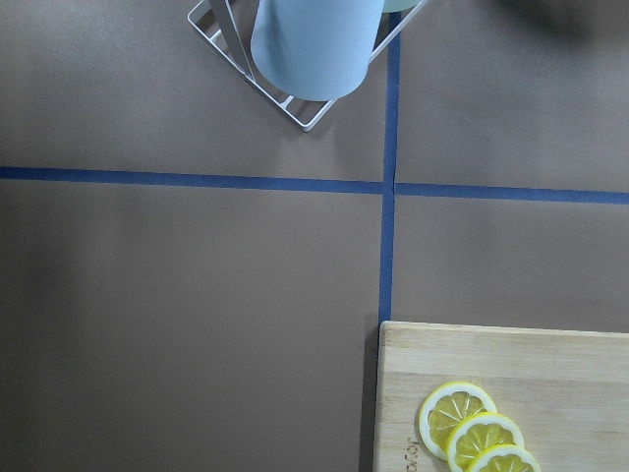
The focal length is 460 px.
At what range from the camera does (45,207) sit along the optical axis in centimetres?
36.5

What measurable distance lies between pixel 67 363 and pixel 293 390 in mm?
179

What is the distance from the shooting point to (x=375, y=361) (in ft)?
1.176

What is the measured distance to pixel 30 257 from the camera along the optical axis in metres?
0.363

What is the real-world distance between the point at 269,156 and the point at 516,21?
23.1cm

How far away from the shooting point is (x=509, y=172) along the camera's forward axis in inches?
14.47

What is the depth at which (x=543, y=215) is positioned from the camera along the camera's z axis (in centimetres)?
36.6

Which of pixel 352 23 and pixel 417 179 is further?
pixel 417 179

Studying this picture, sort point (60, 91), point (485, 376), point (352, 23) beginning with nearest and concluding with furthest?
point (352, 23), point (485, 376), point (60, 91)

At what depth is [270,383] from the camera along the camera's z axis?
1.173 ft

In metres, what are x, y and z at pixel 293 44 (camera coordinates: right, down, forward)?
(-0.012, -0.103, 0.244)

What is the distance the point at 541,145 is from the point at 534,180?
3.0 centimetres

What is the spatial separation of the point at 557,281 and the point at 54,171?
412mm

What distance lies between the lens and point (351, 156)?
368mm

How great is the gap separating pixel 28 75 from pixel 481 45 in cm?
37.0

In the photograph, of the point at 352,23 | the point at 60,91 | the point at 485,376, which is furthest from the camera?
the point at 60,91

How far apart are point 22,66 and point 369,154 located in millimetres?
293

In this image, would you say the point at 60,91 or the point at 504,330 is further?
the point at 60,91

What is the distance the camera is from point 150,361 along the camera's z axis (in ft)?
1.175

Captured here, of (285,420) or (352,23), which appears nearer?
(352,23)

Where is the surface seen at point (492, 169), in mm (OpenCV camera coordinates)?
(143, -56, 368)

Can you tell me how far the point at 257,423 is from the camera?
14.00 inches

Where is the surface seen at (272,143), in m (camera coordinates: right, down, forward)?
(-0.034, -0.077, 0.369)
